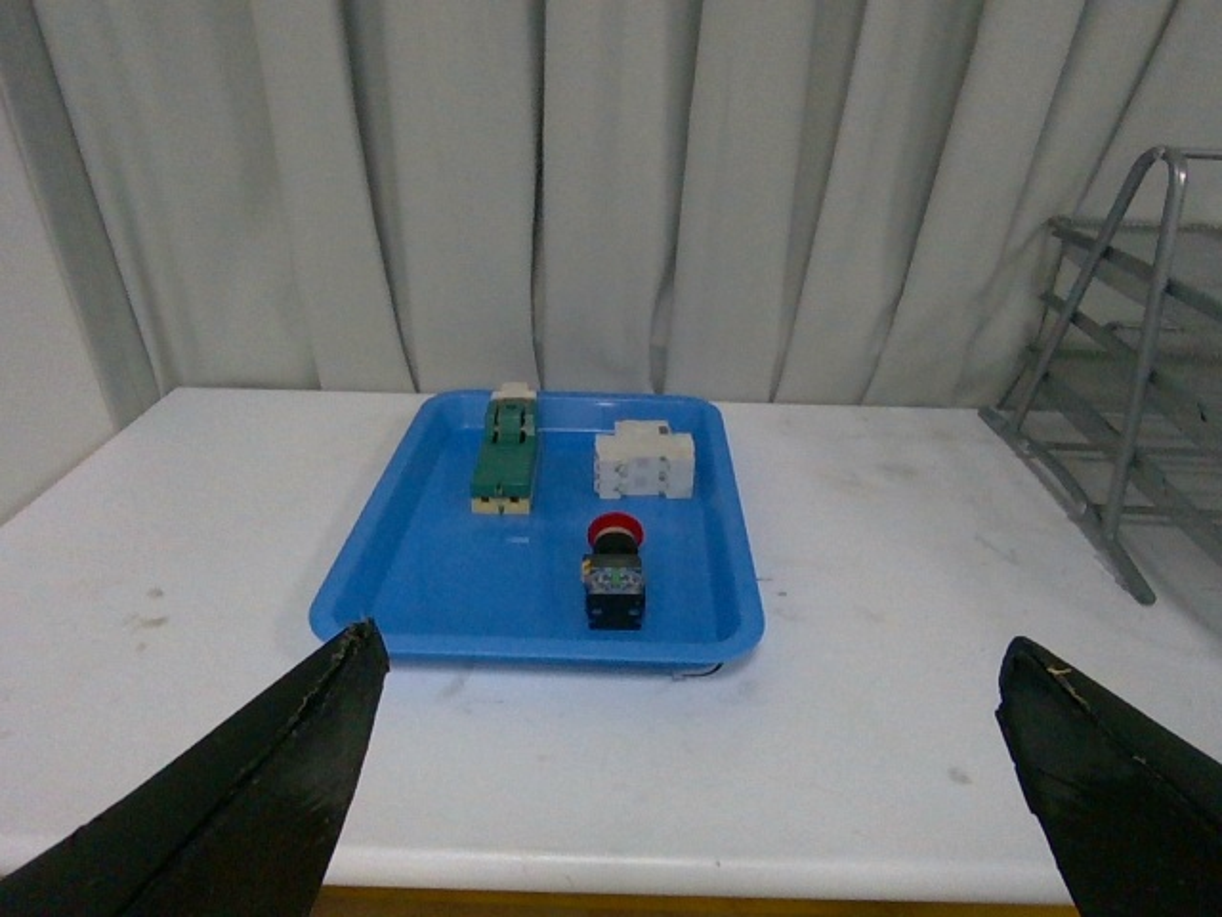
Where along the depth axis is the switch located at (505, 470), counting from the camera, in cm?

57.2 cm.

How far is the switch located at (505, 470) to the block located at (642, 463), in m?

0.104 m.

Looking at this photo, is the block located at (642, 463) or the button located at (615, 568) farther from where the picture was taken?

The block.

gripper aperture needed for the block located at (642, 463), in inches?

3.0 in.

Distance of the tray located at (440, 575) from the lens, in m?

0.509 m.

